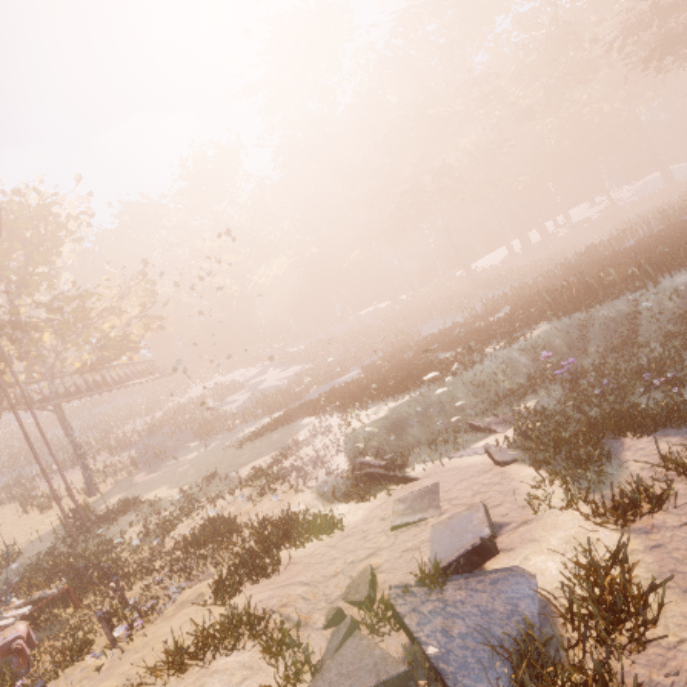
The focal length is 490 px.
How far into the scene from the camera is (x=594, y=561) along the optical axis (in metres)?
5.74

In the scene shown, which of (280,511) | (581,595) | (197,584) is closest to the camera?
(581,595)

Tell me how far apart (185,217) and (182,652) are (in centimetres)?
5861

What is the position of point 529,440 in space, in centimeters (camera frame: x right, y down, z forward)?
(401, 216, 1126)

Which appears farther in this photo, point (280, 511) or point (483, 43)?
point (483, 43)

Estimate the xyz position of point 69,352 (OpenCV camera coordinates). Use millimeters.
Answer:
(-35215, 1233, 59520)

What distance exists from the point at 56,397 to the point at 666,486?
3243 centimetres

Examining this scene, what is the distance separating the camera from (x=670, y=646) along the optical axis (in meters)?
4.79

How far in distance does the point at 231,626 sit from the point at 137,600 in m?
4.55

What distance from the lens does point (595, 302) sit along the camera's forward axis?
17448 millimetres

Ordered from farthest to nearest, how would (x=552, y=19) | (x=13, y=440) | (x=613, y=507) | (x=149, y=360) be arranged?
(x=13, y=440) → (x=552, y=19) → (x=149, y=360) → (x=613, y=507)

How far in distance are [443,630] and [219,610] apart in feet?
15.3

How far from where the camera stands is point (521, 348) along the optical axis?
1738cm

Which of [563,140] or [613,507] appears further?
[563,140]

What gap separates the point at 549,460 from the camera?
364 inches

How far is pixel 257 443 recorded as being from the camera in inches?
917

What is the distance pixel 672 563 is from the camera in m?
5.90

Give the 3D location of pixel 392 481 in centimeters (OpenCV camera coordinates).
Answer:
(112, 336, 1194)

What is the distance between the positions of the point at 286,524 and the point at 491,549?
18.8 ft

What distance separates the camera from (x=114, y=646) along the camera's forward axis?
348 inches

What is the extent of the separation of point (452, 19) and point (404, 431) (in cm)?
5837

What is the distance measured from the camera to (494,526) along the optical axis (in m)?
8.21
